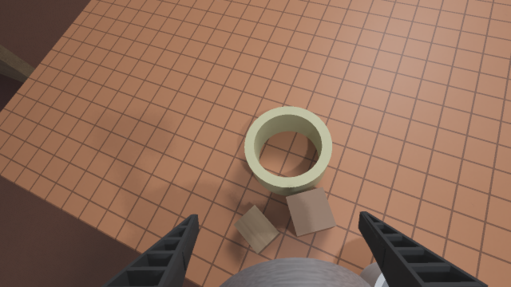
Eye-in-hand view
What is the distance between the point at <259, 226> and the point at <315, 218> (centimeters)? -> 6.2
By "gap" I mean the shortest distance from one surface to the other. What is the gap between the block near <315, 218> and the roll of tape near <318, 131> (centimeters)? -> 0.6
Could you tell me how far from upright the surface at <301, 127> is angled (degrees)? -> 0
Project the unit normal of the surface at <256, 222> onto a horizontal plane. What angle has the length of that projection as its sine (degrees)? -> 0
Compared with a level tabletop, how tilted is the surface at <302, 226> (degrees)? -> 0
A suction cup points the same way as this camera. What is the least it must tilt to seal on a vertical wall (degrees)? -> 67
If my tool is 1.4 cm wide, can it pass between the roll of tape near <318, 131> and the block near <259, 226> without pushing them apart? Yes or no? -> Yes
